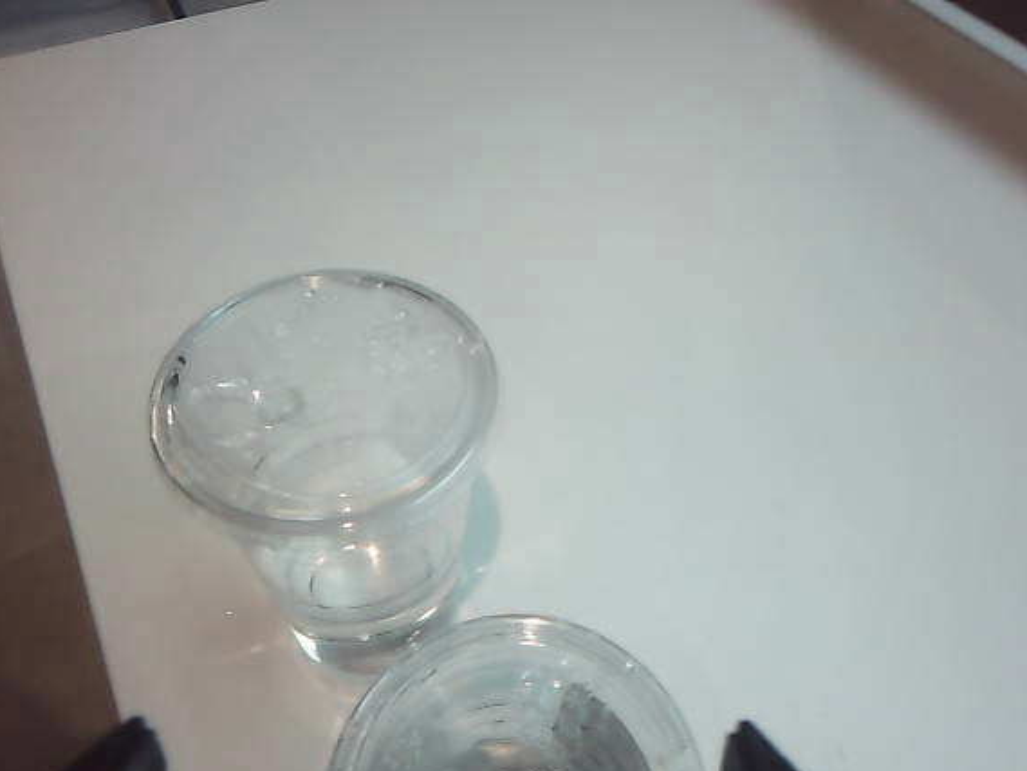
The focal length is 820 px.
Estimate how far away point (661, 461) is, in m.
0.395
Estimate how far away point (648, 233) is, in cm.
49.7
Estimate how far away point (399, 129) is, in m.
0.558
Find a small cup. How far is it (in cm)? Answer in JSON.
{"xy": [323, 405], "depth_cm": 22.9}
